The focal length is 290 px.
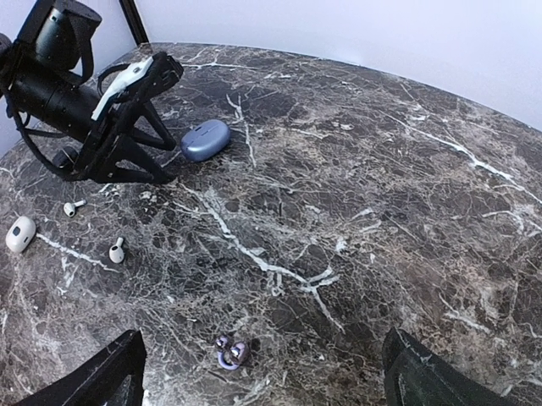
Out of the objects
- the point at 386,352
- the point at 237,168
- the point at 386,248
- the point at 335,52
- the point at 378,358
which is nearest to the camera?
the point at 386,352

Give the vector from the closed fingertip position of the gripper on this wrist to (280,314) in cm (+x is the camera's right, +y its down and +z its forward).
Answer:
(1.4, 3.7, 12.8)

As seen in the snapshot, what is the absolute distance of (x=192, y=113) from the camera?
407mm

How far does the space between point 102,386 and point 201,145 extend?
288mm

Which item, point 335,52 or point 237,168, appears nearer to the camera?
point 237,168

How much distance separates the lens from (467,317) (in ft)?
0.618

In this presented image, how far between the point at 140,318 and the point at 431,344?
24.9 centimetres

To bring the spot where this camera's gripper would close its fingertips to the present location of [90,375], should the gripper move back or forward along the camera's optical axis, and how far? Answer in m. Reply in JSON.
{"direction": "back", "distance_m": 0.033}

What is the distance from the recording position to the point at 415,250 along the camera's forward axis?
0.769 feet

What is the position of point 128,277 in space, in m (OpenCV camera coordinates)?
(-0.133, 0.073, 0.261)

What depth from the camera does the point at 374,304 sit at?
0.213 m

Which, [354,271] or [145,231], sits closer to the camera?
[354,271]

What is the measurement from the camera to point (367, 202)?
272 mm

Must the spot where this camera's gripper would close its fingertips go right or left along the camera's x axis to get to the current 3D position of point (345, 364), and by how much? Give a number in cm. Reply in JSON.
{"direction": "right", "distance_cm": 6.2}

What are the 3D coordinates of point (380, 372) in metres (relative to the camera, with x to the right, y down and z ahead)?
(0.088, 0.127, 0.180)

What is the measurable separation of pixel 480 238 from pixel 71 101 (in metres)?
0.422

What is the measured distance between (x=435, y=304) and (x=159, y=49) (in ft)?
2.469

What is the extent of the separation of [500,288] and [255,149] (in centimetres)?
30.3

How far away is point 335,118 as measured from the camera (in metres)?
0.355

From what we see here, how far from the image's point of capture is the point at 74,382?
0.184 ft

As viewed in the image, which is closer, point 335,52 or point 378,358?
point 378,358

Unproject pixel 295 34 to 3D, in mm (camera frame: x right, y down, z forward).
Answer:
(62, -323, 487)

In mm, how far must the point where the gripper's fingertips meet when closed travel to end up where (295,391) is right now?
127

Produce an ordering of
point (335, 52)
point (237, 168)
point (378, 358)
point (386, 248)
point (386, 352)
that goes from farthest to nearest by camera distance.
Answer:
1. point (335, 52)
2. point (237, 168)
3. point (386, 248)
4. point (378, 358)
5. point (386, 352)

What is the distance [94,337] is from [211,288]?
0.421ft

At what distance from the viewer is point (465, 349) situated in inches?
6.83

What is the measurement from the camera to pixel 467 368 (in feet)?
0.538
